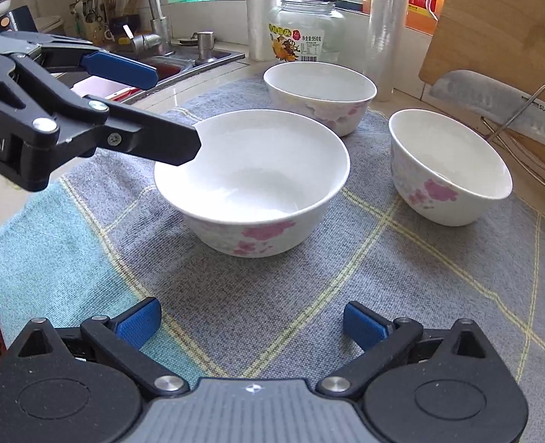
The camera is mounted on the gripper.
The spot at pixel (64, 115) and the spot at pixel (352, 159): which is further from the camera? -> The spot at pixel (352, 159)
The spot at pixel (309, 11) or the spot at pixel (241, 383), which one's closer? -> The spot at pixel (241, 383)
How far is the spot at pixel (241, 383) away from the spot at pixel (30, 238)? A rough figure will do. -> 9 in
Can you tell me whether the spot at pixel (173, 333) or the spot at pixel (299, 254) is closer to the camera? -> The spot at pixel (173, 333)
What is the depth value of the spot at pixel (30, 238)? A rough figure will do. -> 7 in
